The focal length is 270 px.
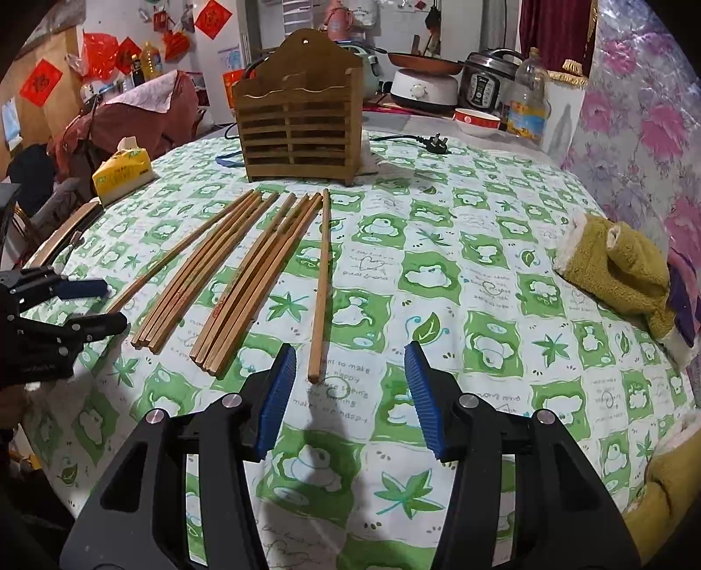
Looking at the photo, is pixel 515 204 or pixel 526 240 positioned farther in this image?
pixel 515 204

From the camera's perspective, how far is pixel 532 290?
17.7 centimetres

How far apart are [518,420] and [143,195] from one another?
0.505 meters

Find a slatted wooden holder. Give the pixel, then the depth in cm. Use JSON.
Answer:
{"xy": [298, 136], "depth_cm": 27.4}

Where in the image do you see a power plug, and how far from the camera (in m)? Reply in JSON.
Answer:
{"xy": [434, 143], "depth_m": 0.392}

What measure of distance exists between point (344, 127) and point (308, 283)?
0.181m

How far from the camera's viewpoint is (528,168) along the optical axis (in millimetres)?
380

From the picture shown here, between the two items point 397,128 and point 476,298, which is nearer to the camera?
point 476,298

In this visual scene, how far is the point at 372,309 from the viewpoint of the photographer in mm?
169

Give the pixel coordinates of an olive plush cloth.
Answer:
(622, 268)

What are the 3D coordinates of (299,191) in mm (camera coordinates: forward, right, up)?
(290, -58, 101)

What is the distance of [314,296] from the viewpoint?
7.04 inches

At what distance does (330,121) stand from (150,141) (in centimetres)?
176.0

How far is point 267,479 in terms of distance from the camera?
3.75 inches

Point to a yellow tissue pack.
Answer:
(123, 176)

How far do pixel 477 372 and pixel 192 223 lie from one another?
0.292m

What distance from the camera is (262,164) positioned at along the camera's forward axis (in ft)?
1.001

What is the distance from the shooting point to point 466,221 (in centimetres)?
24.3

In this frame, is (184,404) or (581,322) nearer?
(184,404)

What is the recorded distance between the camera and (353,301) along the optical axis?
0.174 m

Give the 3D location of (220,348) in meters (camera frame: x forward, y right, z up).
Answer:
(0.146, -0.079, -0.041)
